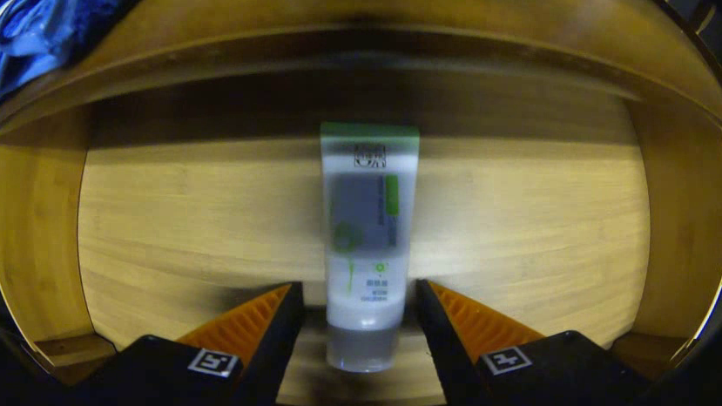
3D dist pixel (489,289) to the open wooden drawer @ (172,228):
191 millimeters
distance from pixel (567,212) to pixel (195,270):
228 millimeters
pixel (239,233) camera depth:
144 millimeters
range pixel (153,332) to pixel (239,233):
133 millimeters
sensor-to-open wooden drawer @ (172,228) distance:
144 millimeters
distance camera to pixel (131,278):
149 millimeters
